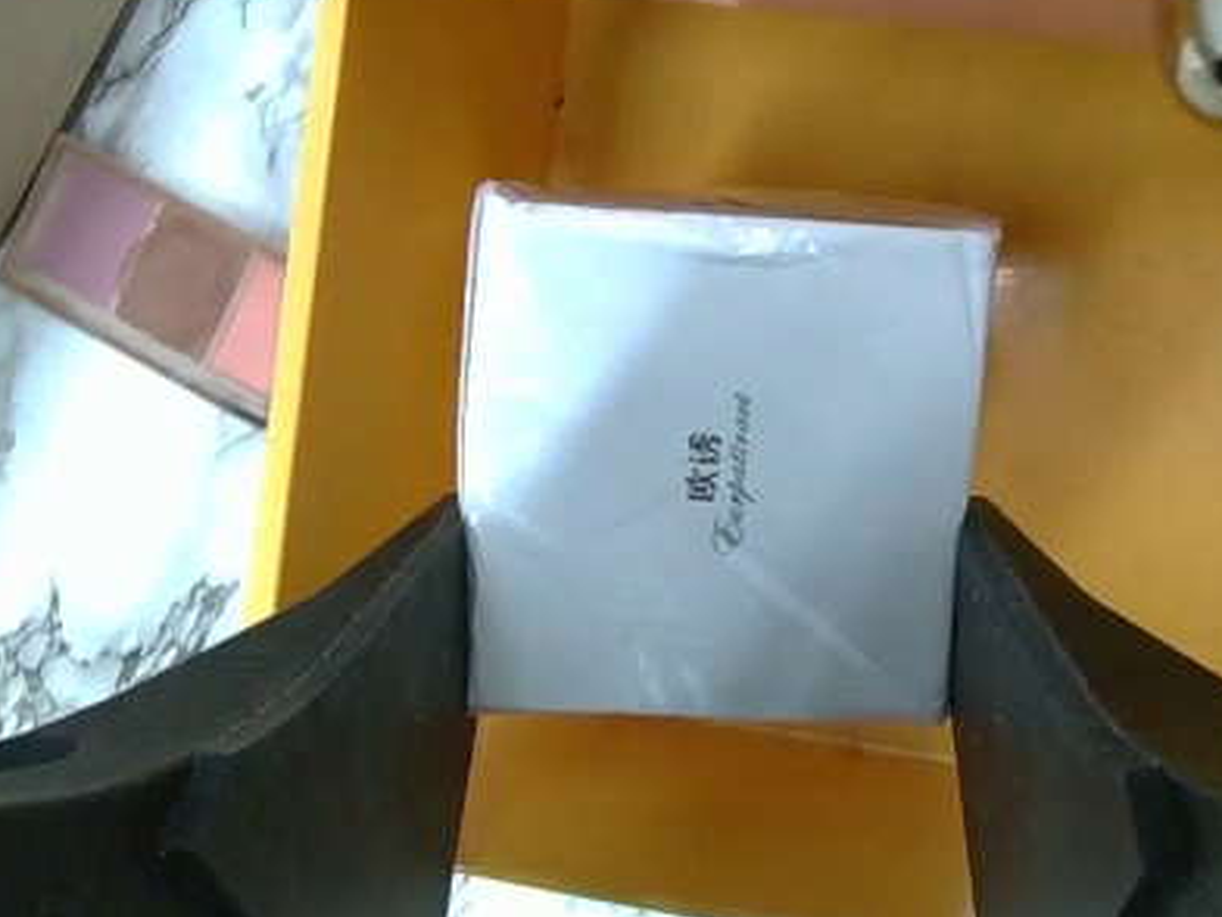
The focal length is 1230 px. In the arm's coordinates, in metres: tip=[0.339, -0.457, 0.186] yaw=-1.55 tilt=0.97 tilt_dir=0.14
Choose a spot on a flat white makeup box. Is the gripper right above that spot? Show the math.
Flat white makeup box: pixel (718, 422)
Where the gripper would land: (718, 522)
Gap right in the picture ≈ 0.003 m
Gap up in the picture ≈ 0.011 m
Picture right, in the arm's axes = (cos(yaw), sin(yaw)) = (cos(-1.55), sin(-1.55)) = (0.021, -1.000)
Picture up, in the arm's axes = (-sin(yaw), cos(yaw)) = (1.000, 0.021)
Move = gap right × picture right + gap up × picture up = 0.003 × (0.021, -1.000) + 0.011 × (1.000, 0.021) = (0.011, -0.003) m
Goal = tip + move = (0.339, -0.457) + (0.011, -0.003) = (0.350, -0.460) m
Distance to move = √(0.011² + (-0.003)²) = 0.011 m
Lined up (within 0.02 m)? 0.011 < 0.02, so yes
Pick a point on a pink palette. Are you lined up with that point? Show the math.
Pink palette: pixel (157, 263)
Where the gripper would land: (718, 522)
Gap right in the picture ≈ -0.193 m
Gap up in the picture ≈ 0.063 m
Picture right, in the arm's axes = (cos(yaw), sin(yaw)) = (cos(-1.55), sin(-1.55)) = (0.021, -1.000)
Picture up, in the arm's axes = (-sin(yaw), cos(yaw)) = (1.000, 0.021)
Move = gap right × picture right + gap up × picture up = -0.193 × (0.021, -1.000) + 0.063 × (1.000, 0.021) = (0.059, 0.194) m
Goal = tip + move = (0.339, -0.457) + (0.059, 0.194) = (0.398, -0.263) m
Distance to move = √(0.059² + 0.194²) = 0.203 m
Lined up (within 0.02 m)? 0.203 ≥ 0.02, so no
